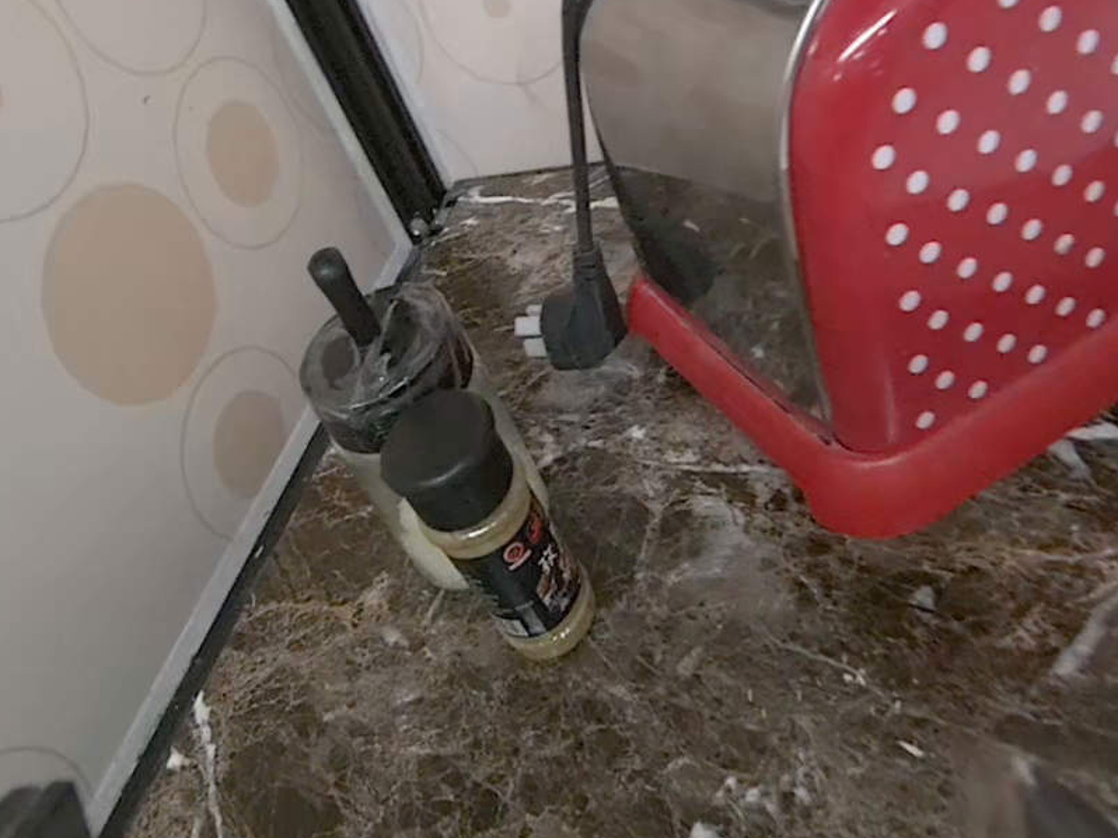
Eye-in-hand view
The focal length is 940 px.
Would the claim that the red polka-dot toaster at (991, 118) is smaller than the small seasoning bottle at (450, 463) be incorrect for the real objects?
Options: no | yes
yes
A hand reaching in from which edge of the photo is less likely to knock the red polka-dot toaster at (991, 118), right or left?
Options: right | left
left
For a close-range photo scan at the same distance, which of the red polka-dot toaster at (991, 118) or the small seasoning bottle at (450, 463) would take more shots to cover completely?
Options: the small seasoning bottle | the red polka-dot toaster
the red polka-dot toaster
